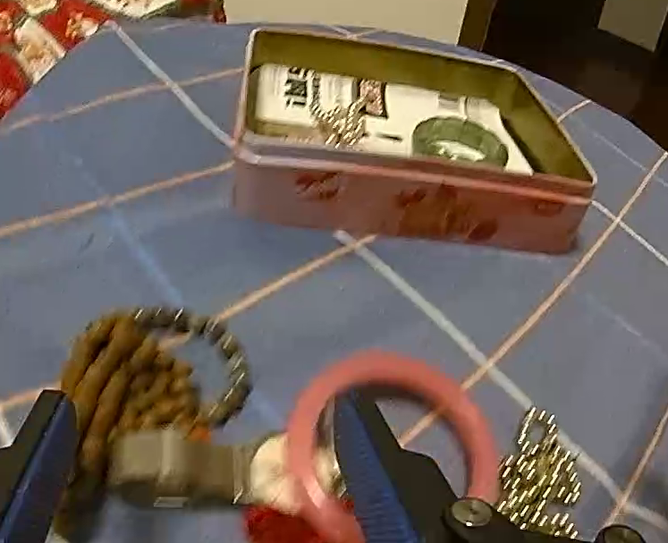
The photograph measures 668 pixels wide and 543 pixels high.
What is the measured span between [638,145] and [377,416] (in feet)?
1.405

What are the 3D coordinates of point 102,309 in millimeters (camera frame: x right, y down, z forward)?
(-94, 16, 210)

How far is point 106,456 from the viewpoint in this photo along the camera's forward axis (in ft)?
0.501

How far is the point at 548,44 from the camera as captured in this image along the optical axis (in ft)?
8.716

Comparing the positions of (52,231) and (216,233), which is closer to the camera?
(52,231)

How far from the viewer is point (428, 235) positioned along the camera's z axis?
0.931 ft

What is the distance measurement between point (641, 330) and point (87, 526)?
0.280 meters

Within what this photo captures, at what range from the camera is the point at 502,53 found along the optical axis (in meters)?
2.296

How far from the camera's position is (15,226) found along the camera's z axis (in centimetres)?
22.5

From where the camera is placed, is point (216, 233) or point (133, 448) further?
point (216, 233)

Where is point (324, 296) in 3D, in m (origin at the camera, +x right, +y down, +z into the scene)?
(-0.004, 0.011, 0.245)

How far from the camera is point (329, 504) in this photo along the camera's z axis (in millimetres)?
155

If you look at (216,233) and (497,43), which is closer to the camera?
(216,233)

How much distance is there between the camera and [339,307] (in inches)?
9.52

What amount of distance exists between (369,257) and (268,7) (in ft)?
4.414

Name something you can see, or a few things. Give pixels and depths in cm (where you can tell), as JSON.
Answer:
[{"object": "green bangle", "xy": [454, 145]}, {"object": "pink tin", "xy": [410, 181], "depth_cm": 25.9}, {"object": "brown bead string", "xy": [141, 377]}, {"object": "gold ball chain", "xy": [544, 474]}, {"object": "pink bangle", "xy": [480, 450]}, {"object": "blue plaid table", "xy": [162, 214], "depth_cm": 25.9}]

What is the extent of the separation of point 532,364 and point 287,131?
0.655 feet

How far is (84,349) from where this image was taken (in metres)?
0.177
